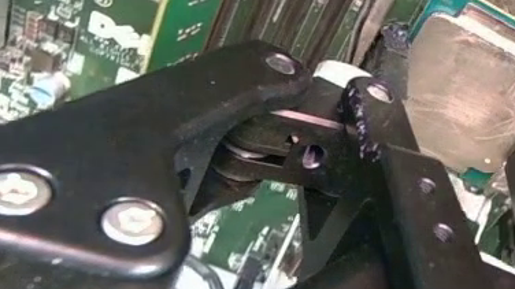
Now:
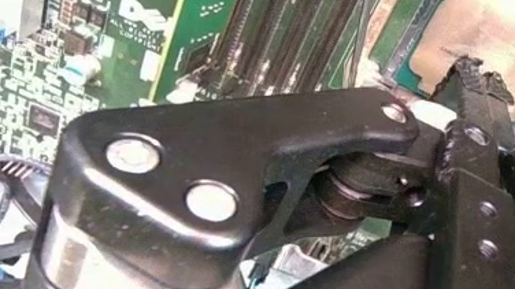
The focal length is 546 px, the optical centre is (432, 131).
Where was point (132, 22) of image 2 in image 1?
[103, 39]
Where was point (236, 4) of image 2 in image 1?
[214, 23]
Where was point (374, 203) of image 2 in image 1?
moved
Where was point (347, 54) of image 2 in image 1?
hidden
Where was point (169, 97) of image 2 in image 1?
hidden
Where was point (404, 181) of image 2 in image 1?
moved
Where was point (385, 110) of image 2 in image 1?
moved
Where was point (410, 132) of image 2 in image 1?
moved
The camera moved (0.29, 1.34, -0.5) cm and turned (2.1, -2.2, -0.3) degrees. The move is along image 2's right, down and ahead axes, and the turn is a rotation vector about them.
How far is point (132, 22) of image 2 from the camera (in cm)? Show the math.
In image 1: (103, 39)
Lens distortion: small
With the camera's turn undone = (103, 39) rotated by (-2.1, 2.2, 0.3) degrees = (133, 60)
Shift in y = 60 - 22 = 38 px
Pixels from centre = 60 - 131 = -71 px
Depth = (focal length * move down - pixels from centre * move ahead) / shift = (546 * 1.34 - (-71) * (-0.5)) / 38 = (731.64 - 35.5) / 38 = 696.14 / 38 = 18.3 cm
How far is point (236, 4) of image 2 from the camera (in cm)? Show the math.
In image 1: (214, 23)
Lens distortion: small
With the camera's turn undone = (214, 23) rotated by (-2.1, 2.2, 0.3) degrees = (240, 44)
Shift in y = 44 - 4 = 40 px
Pixels from centre = 44 - 131 = -87 px
Depth = (focal length * move down - pixels from centre * move ahead) / shift = (546 * 1.34 - (-87) * (-0.5)) / 40 = (731.64 - 43.5) / 40 = 688.14 / 40 = 17.2 cm
